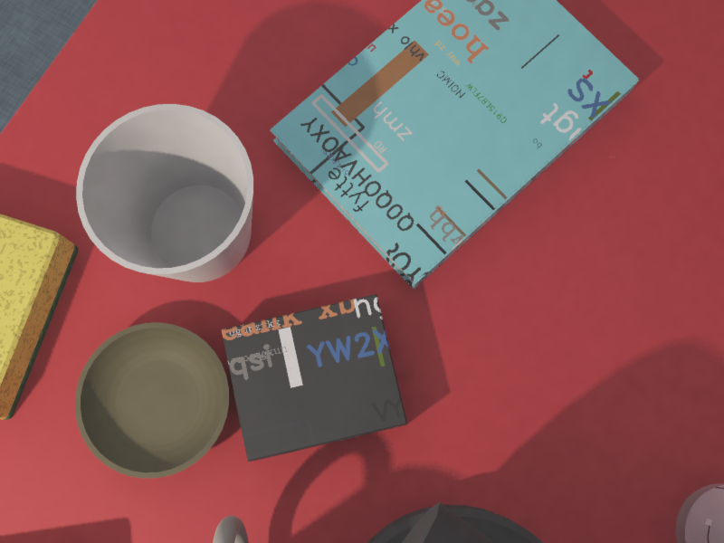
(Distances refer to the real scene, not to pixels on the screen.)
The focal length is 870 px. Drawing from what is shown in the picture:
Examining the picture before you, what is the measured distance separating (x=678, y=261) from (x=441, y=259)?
14.1 centimetres

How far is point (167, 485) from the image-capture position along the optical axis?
48.3 centimetres

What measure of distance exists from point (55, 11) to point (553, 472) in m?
1.392

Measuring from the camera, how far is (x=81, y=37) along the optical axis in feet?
1.762

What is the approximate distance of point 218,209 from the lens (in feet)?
1.674

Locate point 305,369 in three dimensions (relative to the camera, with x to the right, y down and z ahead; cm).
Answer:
(-3.0, 5.3, 46.7)

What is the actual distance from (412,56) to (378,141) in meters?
0.057

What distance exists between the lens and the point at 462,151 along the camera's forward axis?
50.1 cm

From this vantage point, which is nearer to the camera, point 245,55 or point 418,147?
point 418,147

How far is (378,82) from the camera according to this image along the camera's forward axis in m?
0.510

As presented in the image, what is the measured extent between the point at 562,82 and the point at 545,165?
0.169 feet

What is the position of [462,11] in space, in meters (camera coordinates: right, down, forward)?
(0.060, -0.156, 0.519)

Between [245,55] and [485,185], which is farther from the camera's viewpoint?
[245,55]

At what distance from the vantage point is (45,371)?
0.496 meters

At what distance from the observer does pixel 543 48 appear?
51.3 cm

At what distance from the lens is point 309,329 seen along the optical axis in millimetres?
471

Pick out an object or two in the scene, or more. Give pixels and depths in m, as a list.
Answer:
- book (450, 121): 0.505 m
- bowl (151, 400): 0.488 m
- cup (168, 194): 0.510 m
- box (313, 377): 0.466 m
